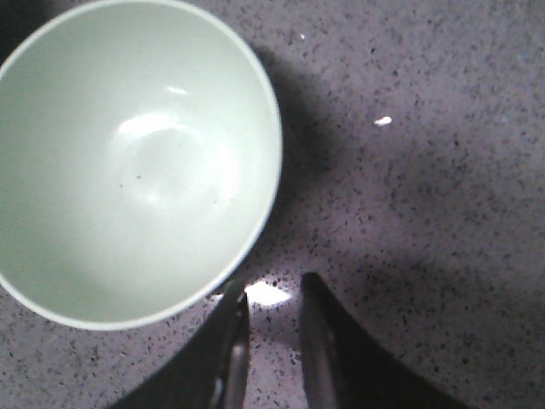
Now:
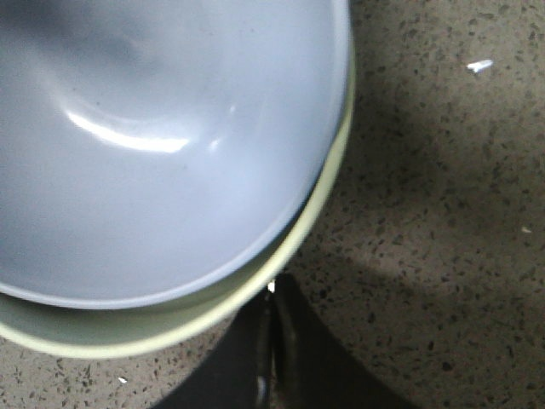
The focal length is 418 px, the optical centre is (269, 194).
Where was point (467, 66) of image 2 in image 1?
[374, 122]
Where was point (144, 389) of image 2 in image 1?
[139, 361]
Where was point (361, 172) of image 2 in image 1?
[301, 196]
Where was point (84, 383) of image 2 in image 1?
[92, 359]
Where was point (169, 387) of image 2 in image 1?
[159, 358]
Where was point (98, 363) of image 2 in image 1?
[104, 343]
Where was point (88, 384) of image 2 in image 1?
[95, 359]
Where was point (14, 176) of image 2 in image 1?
[49, 199]
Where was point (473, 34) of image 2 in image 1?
[377, 101]
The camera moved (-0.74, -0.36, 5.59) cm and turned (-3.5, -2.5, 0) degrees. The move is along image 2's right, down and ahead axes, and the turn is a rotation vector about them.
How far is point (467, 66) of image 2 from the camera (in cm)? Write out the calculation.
In image 1: (374, 122)
Lens distortion: small
Corrected for the turn = (374, 122) rotated by (3.5, 2.5, 0) degrees = (395, 94)
Disparity in x = 395 - 467 = -72 px
Pixels from centre = 395 - 269 = 126 px
Depth = (focal length × move right - pixels from centre × move ahead) / disparity = (418 × (-0.74) - 126 × 5.59) / (-72) = (-309.32 - 704.34) / (-72) = -1013.66 / (-72) = 14.1 cm
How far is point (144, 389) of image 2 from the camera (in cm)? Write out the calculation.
In image 1: (139, 361)
Lens distortion: small
Corrected for the turn = (139, 361) rotated by (3.5, 2.5, 0) degrees = (161, 330)
Disparity in y = 330 - 389 = -59 px
Pixels from centre = 330 - 194 = 136 px
Depth = (focal length × move down - pixels from centre × move ahead) / disparity = (418 × (-0.36) - 136 × 5.59) / (-59) = (-150.48 - 760.24) / (-59) = -910.72 / (-59) = 15.4 cm
